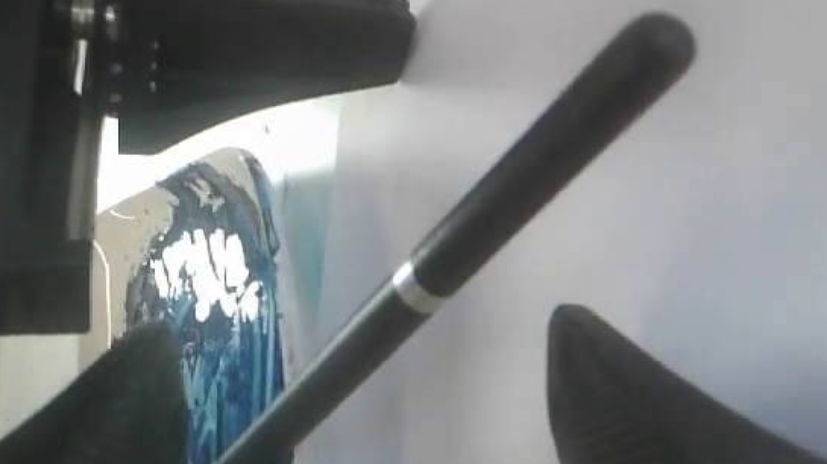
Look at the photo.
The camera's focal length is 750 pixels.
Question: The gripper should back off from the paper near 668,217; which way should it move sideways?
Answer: left

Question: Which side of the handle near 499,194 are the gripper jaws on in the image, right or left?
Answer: left

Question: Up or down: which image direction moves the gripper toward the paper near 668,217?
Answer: up

